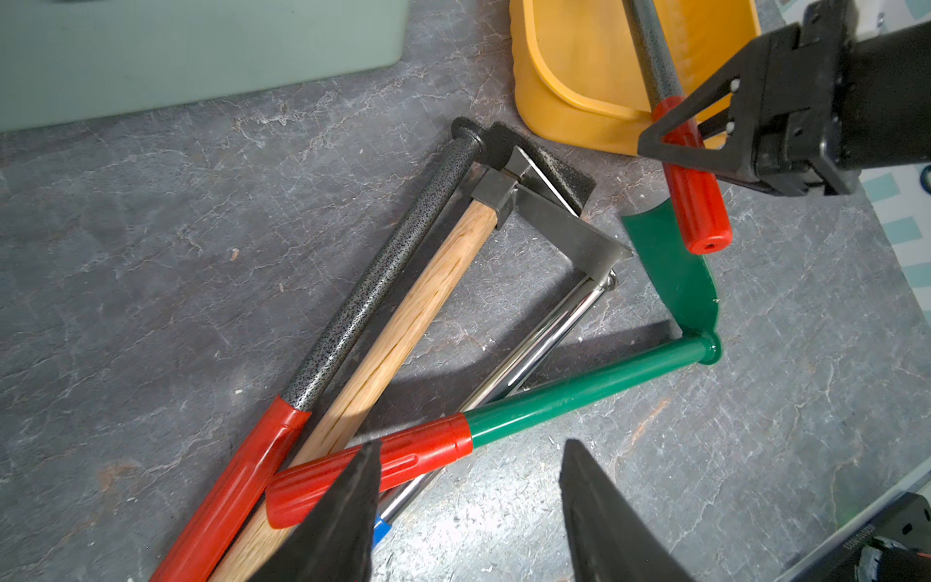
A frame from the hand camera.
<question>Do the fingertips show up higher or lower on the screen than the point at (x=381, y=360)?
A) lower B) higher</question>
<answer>A) lower</answer>
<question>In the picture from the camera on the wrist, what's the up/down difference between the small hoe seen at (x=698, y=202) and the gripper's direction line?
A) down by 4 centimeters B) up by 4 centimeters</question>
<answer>B) up by 4 centimeters</answer>
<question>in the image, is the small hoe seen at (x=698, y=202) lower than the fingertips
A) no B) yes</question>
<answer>A) no</answer>
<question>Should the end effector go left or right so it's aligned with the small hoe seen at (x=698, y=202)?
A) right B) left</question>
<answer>A) right</answer>
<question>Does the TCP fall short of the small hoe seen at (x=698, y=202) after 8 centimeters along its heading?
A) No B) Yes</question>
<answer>B) Yes</answer>
